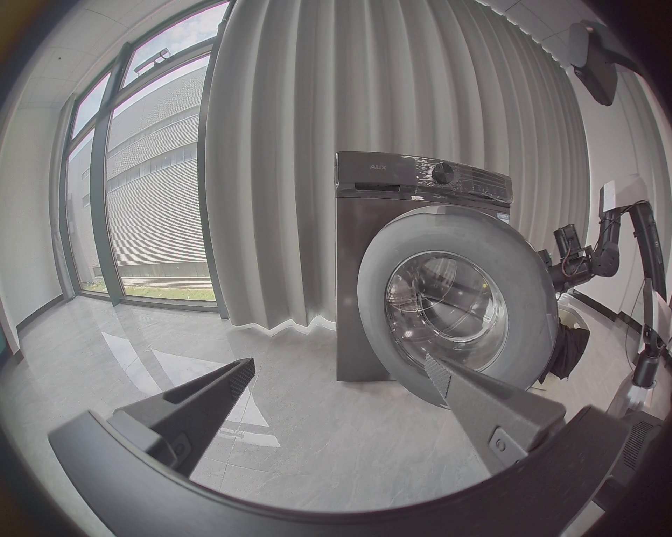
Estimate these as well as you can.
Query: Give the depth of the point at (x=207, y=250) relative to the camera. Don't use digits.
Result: Ninety-six centimetres
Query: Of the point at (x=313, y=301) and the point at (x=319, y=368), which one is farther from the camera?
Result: The point at (x=313, y=301)
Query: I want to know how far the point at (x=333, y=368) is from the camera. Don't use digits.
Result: Seventy-eight centimetres
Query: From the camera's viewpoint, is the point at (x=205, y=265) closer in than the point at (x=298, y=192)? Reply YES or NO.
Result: NO
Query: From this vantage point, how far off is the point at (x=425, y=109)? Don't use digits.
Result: Seventy-one centimetres
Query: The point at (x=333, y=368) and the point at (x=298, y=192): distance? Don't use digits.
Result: Eighty-four centimetres
